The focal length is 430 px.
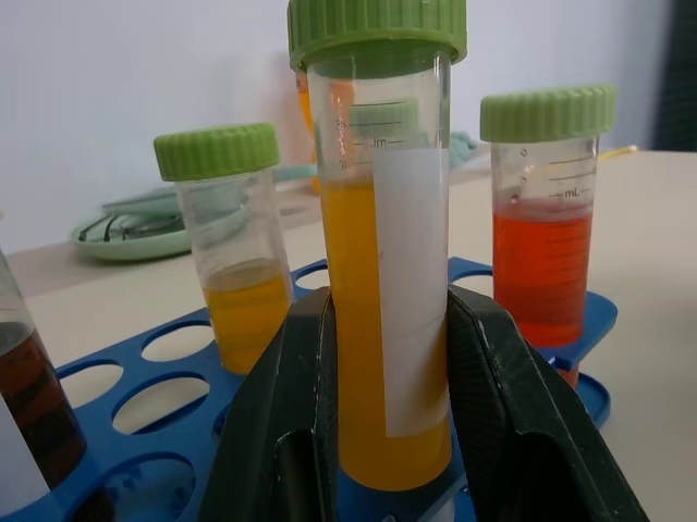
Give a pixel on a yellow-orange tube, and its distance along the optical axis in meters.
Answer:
(383, 272), 0.078 meters

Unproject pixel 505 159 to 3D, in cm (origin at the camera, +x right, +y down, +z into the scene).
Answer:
(4.5, -3.0, 12.3)

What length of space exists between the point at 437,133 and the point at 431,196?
11 millimetres

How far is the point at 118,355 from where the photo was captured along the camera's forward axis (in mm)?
166

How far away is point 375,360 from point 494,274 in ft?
0.249

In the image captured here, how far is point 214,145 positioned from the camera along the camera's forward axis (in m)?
0.116

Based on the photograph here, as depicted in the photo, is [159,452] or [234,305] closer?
[159,452]

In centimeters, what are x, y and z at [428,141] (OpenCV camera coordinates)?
(1.4, -2.1, 7.5)

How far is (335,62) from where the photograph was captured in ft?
0.239

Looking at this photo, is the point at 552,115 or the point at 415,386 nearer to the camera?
the point at 415,386

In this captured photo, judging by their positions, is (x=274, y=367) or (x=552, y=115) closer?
(x=274, y=367)

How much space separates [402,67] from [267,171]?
6.7cm

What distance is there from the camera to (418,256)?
78 mm

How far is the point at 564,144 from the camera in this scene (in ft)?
0.371

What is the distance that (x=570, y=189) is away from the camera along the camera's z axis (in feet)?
0.393

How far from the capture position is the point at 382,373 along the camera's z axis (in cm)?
8.4

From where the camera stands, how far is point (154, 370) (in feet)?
0.500

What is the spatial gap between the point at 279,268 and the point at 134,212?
34.7 centimetres
